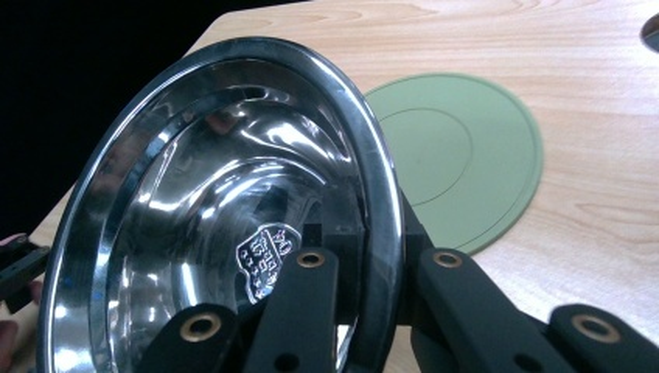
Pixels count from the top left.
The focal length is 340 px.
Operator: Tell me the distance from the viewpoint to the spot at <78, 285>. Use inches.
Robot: Approximately 4.9 in
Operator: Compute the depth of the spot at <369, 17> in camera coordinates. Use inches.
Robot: Approximately 13.8 in
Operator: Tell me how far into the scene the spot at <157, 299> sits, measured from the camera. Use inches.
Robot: Approximately 5.5 in
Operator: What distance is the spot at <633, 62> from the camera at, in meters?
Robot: Approximately 0.204 m
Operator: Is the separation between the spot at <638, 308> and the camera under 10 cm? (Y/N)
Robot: N
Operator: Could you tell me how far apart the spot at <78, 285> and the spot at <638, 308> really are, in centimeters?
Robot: Approximately 22.7 cm
